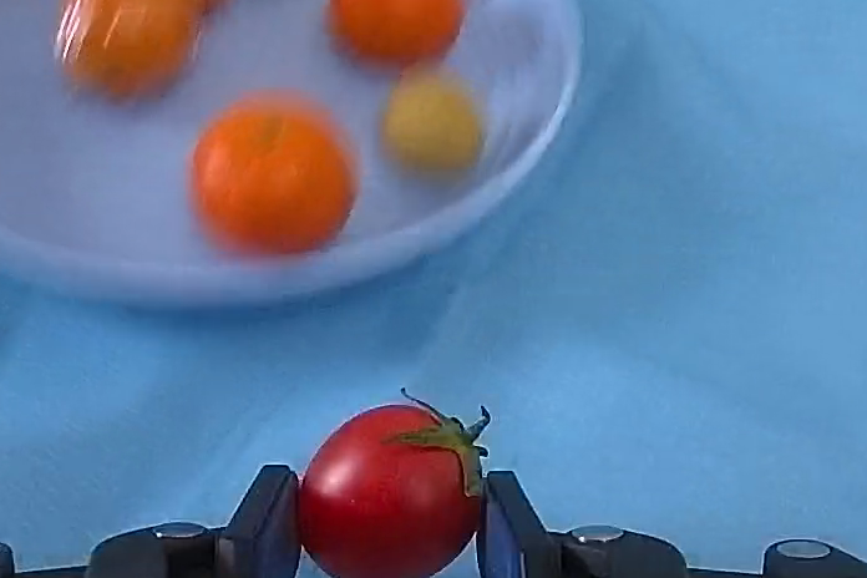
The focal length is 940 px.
Okay, so there's the cherry tomato located at (x=389, y=507). Is the small yellow fruit located at (x=431, y=125) farther from the camera than that, or closer?
(a) closer (b) farther
Answer: b
Where the orange located at (x=272, y=165) currently is, that's where the blue cloth located at (x=832, y=265) should go; what's the move in the camera's left/right, up/down and forward/back directions?
(a) right by 142 mm / down by 21 mm / back by 28 mm (b) left by 142 mm / down by 21 mm / back by 28 mm (c) right by 142 mm / up by 21 mm / back by 28 mm (d) left by 142 mm / up by 21 mm / back by 28 mm
Answer: d
Camera-relative depth: does the plate located at (x=57, y=187) move closer or farther to get to the cherry tomato located at (x=389, y=507)?
(a) closer (b) farther
Answer: a
Someone wants to drag the plate located at (x=57, y=187) to the small yellow fruit located at (x=431, y=125). Do they drag it right or left in the picture?
(a) left (b) right
Answer: b
Find the plate located at (x=57, y=187) in the image. Is the cherry tomato located at (x=389, y=507) to the right or left of it?
(a) right (b) left
Answer: a
Compared to the cherry tomato located at (x=389, y=507), is the blue cloth located at (x=832, y=265) down or up on screen?
(a) up (b) down
Answer: a
